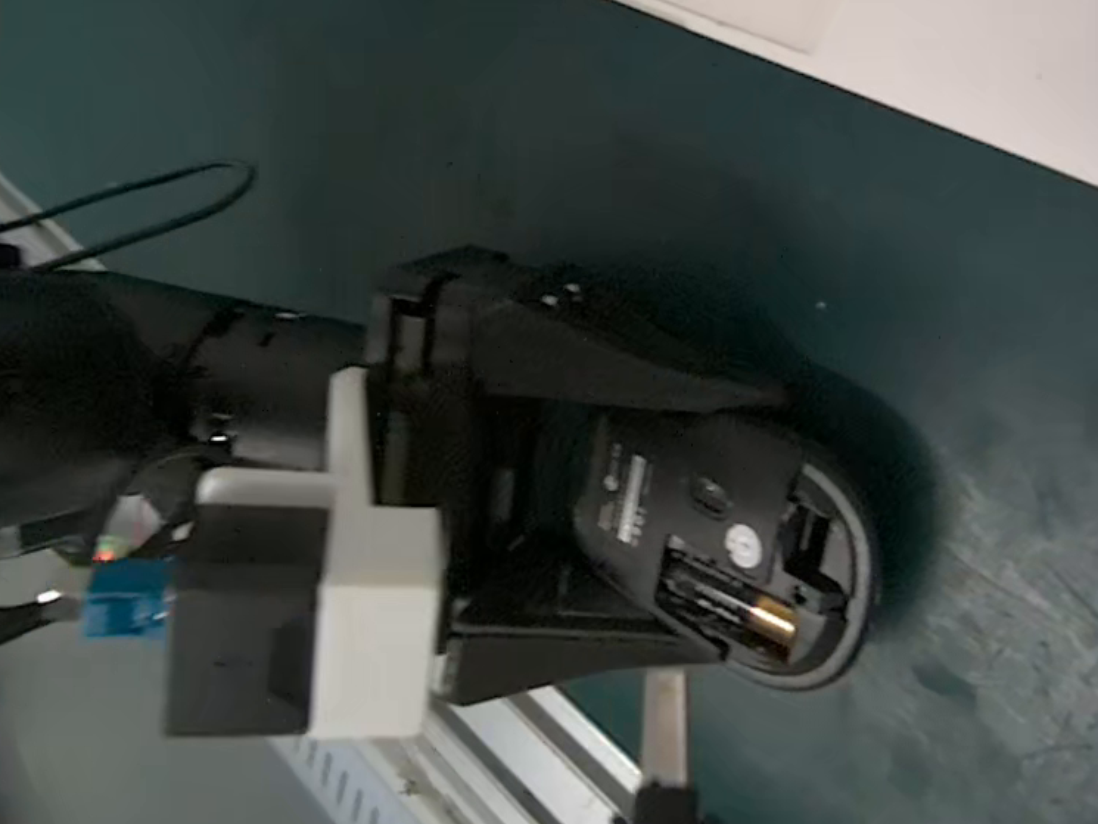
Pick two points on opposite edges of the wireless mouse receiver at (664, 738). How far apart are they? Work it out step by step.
Actual size ≈ 1.2 cm
Edges: (664, 669), (664, 786)
Size in the image = 786 - 669 = 117 px
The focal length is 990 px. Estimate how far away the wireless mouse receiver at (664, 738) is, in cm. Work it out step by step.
Distance from the camera = focal length · actual size / size in the image = 990 · 1.2 / 117 = 10.2 cm
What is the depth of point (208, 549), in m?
0.171
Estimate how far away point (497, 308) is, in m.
0.237
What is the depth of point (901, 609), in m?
0.247
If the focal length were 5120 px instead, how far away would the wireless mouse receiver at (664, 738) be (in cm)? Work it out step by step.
Distance from the camera = focal length · actual size / size in the image = 5120 · 1.2 / 117 = 52.5 cm
